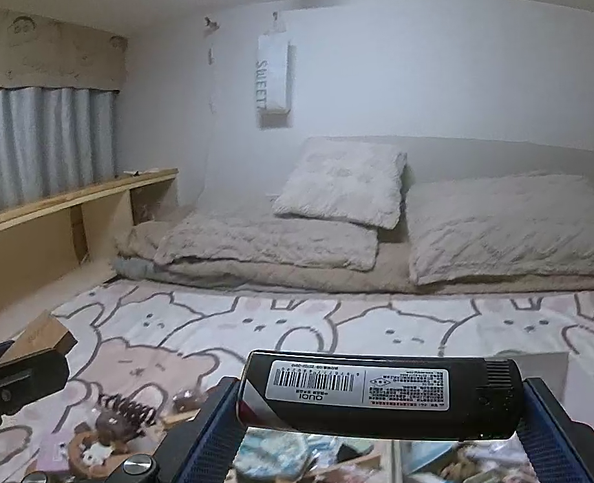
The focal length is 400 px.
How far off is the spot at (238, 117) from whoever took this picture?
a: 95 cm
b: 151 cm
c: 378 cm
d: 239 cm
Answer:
b
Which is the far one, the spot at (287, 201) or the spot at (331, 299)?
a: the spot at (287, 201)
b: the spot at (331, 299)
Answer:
a
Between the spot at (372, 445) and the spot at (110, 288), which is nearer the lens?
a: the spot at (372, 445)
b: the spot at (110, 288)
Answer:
a
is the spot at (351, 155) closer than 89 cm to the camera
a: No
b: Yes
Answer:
a
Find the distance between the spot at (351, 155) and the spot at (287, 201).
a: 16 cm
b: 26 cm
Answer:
b
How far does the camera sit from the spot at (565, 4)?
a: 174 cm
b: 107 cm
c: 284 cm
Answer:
b
